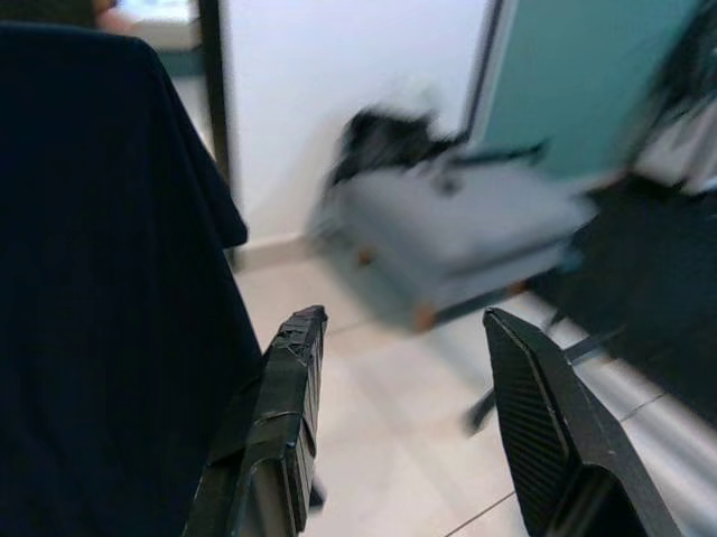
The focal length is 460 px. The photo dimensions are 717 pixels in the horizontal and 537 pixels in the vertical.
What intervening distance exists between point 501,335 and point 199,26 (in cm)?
106.1

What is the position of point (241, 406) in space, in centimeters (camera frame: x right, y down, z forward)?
(-1.8, 2.2, 7.0)

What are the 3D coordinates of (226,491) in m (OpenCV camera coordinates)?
(-0.018, 0.031, 0.062)

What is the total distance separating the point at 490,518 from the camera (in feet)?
2.73

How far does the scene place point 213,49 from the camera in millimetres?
973

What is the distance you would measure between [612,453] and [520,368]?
0.071 ft

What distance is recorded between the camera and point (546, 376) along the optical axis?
0.08m

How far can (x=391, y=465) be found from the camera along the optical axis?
0.89m

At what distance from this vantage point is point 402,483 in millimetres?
868

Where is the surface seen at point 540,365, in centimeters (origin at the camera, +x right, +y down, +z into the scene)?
(3.2, 1.8, 7.9)

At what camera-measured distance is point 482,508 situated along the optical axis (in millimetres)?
847

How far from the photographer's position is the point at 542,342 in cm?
9.0

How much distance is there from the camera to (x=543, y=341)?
9.2 centimetres

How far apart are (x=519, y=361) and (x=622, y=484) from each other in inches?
1.07

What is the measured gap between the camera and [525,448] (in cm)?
7.9

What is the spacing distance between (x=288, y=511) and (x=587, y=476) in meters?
0.04
